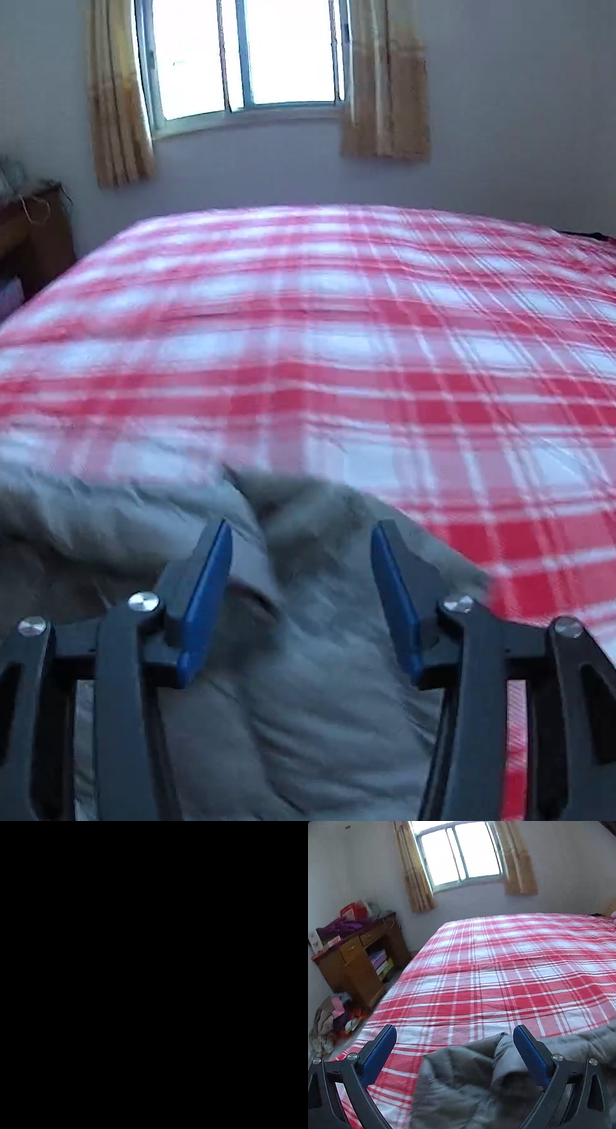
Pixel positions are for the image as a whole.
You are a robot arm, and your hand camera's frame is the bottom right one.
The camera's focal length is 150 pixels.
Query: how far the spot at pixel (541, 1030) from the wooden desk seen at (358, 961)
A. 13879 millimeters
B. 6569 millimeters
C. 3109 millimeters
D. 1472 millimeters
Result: D.
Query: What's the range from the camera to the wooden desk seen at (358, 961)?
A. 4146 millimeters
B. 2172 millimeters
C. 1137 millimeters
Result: C.
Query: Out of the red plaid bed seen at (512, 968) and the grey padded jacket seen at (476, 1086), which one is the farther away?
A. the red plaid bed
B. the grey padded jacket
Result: A.
